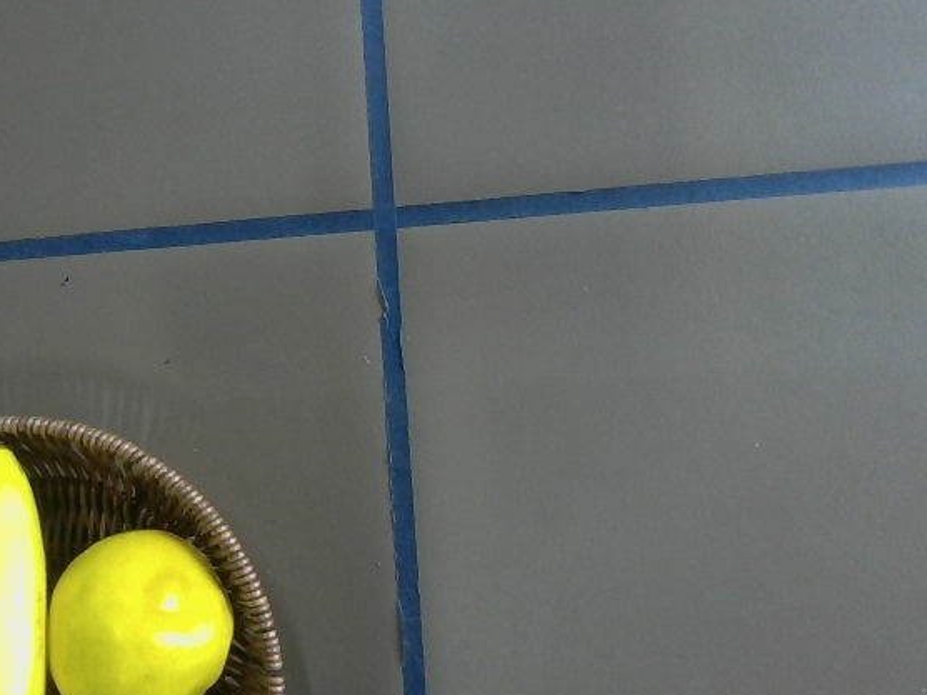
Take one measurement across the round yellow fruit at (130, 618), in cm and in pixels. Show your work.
Physical size ~ 7.0 cm
Opposite edges: (49, 618), (232, 618)
Size in the image = 232 - 49 = 183 px
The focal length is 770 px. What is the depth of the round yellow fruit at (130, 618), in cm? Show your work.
Distance = focal length * physical size / size in the image = 770 * 7.0 / 183 = 29.5 cm
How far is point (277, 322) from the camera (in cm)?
36.4
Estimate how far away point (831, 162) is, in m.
0.337
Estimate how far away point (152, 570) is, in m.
0.307
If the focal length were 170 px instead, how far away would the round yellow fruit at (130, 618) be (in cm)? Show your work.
Distance = focal length * physical size / size in the image = 170 * 7.0 / 183 = 6.5 cm
